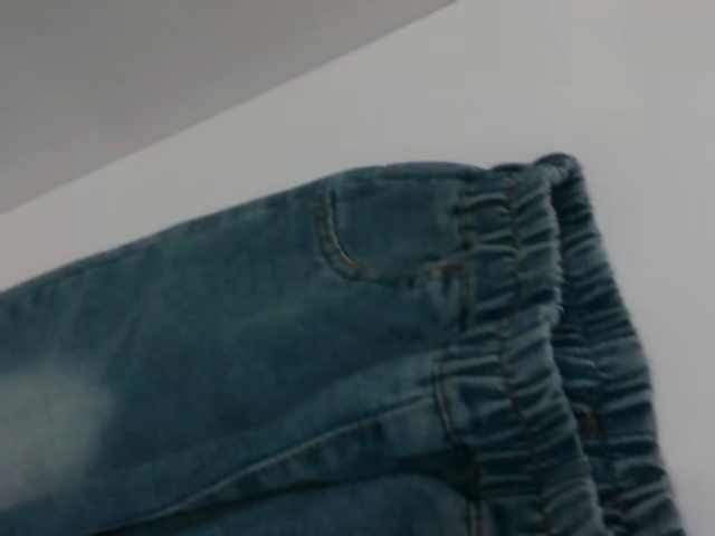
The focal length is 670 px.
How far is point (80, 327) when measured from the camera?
0.409 meters

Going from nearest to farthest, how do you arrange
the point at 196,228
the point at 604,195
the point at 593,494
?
the point at 593,494 < the point at 604,195 < the point at 196,228

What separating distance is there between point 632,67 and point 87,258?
0.342m

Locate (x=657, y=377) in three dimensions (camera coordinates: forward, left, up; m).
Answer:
(0.249, -0.107, -0.040)

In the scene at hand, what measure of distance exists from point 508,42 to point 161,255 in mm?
239

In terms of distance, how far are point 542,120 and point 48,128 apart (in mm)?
336

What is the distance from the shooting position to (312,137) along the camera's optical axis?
16.54 inches

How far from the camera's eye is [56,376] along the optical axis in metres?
0.395

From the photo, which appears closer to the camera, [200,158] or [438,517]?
[438,517]

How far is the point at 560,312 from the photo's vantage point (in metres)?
0.270

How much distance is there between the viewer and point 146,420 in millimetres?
343

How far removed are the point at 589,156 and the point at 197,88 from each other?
271 millimetres

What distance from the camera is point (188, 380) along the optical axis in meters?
0.345

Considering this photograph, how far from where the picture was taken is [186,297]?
38.0 cm

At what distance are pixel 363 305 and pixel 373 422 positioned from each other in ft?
0.217

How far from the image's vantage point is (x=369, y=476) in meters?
0.267

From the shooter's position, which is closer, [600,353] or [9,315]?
[600,353]

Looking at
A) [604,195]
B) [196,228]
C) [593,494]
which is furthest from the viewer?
[196,228]

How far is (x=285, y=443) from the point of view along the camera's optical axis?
285 mm

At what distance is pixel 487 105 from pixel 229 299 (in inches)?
6.86

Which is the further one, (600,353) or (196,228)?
(196,228)

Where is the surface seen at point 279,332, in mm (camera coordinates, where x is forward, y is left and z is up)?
(334, 42, -31)

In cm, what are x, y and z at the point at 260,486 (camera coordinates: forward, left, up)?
(28.3, 4.3, -9.0)
